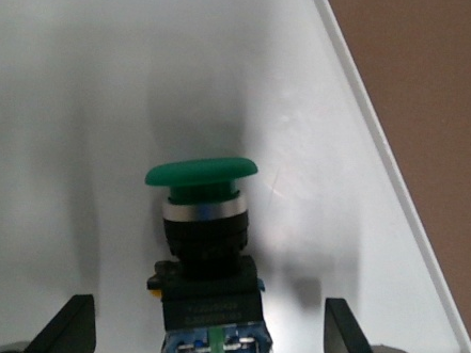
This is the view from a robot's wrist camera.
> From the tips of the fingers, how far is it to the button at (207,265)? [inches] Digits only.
1.3
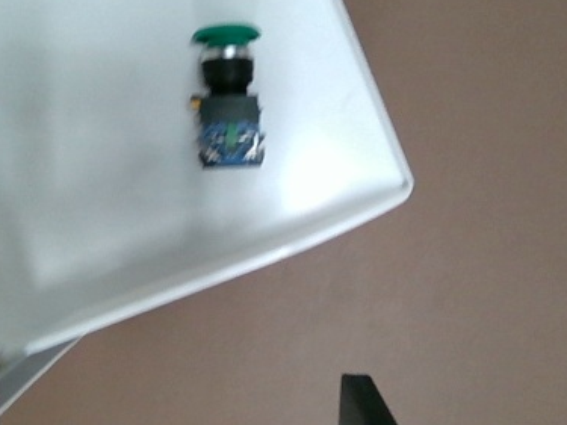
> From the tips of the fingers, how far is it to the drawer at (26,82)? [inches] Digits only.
9.4
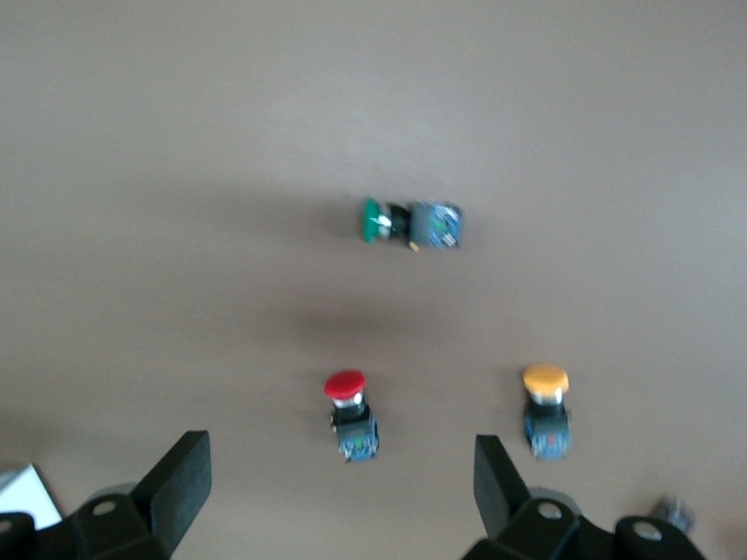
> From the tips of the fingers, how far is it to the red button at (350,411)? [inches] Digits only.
9.8
